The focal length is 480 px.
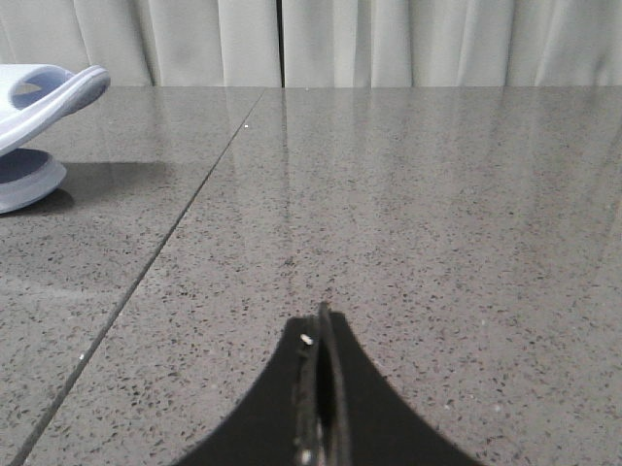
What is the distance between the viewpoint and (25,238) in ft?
1.064

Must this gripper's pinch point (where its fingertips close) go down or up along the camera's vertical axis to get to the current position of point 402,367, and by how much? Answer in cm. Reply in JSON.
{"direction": "down", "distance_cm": 3.3}

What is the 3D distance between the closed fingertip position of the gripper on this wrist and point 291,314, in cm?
13.3

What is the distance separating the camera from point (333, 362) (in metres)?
0.089

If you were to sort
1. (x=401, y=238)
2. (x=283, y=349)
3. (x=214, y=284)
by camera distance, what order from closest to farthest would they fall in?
(x=283, y=349) → (x=214, y=284) → (x=401, y=238)

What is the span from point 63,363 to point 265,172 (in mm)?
239

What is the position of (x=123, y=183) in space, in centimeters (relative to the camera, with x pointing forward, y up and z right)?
(40.2, 3.3, -15.4)

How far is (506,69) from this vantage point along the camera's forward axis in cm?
70.0

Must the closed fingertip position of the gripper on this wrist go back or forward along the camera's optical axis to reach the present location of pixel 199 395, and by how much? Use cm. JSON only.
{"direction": "forward", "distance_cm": 8.7}

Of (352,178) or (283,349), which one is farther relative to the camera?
(352,178)

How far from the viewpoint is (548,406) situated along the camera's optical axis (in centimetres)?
19.5

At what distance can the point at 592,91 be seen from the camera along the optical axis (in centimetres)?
65.9

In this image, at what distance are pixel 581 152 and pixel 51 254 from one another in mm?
449

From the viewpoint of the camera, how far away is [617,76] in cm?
69.4

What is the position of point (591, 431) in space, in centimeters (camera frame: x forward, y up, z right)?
(18.4, -8.0, 10.8)

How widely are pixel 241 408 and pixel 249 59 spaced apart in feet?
2.289

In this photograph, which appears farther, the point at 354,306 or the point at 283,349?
the point at 354,306

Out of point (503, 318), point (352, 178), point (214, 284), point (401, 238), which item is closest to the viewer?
point (503, 318)

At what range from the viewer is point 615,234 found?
1.031 ft

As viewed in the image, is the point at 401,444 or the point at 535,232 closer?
the point at 401,444

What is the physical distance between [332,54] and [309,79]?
4.9 centimetres

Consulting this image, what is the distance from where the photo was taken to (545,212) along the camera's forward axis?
344mm

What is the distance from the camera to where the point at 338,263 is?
0.290 metres

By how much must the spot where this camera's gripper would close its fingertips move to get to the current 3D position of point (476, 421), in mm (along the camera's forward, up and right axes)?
(73, -46, 63)

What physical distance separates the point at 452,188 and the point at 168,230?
8.66 inches

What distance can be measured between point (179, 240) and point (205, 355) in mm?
113

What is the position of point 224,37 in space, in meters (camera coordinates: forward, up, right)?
(0.703, 0.270, -0.123)
